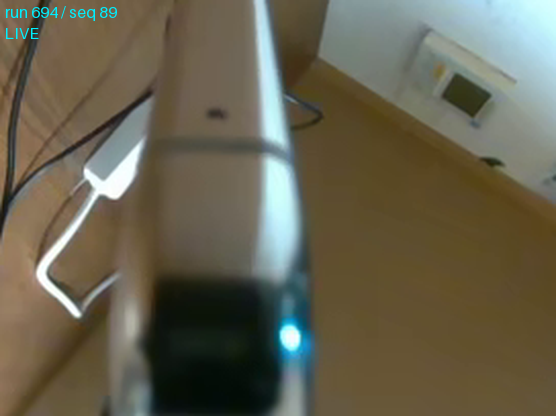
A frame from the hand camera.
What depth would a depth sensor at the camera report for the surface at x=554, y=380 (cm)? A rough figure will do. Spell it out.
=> Ninety centimetres.
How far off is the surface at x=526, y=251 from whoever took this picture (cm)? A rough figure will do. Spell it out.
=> Ninety-five centimetres.
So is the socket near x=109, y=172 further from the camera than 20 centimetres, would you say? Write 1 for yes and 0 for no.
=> 1
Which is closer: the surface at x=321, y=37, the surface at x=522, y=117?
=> The surface at x=522, y=117.
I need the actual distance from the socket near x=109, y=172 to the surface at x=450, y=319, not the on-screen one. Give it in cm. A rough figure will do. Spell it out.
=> Fifty-five centimetres.
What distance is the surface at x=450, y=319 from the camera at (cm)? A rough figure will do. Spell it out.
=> Ninety-two centimetres.
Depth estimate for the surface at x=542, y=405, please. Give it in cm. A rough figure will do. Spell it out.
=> Eighty-nine centimetres.
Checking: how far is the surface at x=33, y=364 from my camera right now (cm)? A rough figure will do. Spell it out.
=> Seventy-eight centimetres.
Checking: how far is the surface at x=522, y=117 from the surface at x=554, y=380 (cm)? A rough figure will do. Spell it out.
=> Thirty-four centimetres.
